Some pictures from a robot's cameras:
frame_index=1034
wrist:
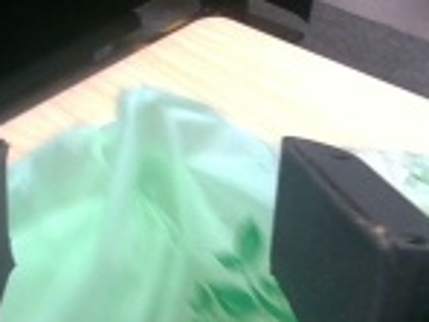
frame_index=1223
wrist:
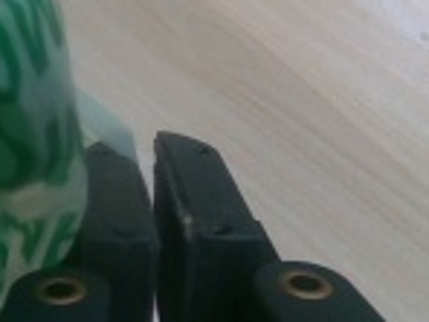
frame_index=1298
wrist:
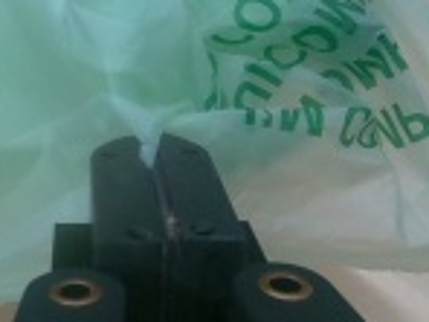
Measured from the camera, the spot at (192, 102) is 13 centimeters away.
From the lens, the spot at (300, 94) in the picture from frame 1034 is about 52 centimeters away.
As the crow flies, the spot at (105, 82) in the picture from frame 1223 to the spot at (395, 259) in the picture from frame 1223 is 11 centimeters.
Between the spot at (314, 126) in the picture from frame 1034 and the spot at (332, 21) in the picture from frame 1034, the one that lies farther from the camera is the spot at (332, 21) in the picture from frame 1034.
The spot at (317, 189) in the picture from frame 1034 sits 9 centimeters from the camera.
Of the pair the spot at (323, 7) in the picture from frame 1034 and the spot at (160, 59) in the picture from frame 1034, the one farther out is the spot at (323, 7) in the picture from frame 1034.
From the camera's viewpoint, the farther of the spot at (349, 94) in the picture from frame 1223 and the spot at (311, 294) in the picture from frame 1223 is the spot at (349, 94) in the picture from frame 1223.
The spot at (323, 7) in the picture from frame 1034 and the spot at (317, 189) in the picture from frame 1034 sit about 194 centimeters from each other.
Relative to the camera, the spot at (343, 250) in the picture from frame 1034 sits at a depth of 9 centimeters.
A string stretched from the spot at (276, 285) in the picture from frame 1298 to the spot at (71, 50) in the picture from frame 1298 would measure 7 centimeters.
